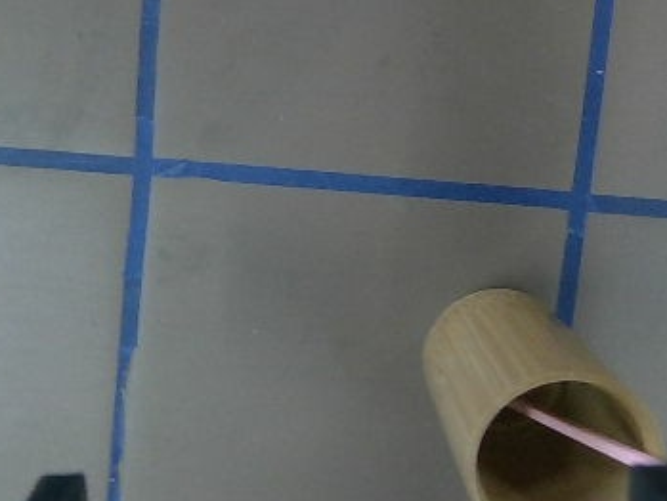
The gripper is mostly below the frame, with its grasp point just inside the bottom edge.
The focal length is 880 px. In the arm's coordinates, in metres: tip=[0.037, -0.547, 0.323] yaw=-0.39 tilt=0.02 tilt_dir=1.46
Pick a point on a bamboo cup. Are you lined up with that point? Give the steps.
Bamboo cup: pixel (553, 496)
Spot straight below the gripper: (315, 231)
Error right in the image ≈ 0.106 m
Error up in the image ≈ -0.113 m
Image right, in the arm's axes = (cos(yaw), sin(yaw)) = (cos(-0.39), sin(-0.39)) = (0.925, -0.380)
Image up, in the arm's axes = (-sin(yaw), cos(yaw)) = (0.380, 0.925)
Move = error right × image right + error up × image up = 0.106 × (0.925, -0.380) + (-0.113) × (0.380, 0.925) = (0.055, -0.145) m
Goal = tip + move = (0.037, -0.547) + (0.055, -0.145) = (0.092, -0.692) m
Length of the move = √(0.055² + (-0.145)²) = 0.155 m
Lined up (within 0.02 m)? 0.155 ≥ 0.02, so no
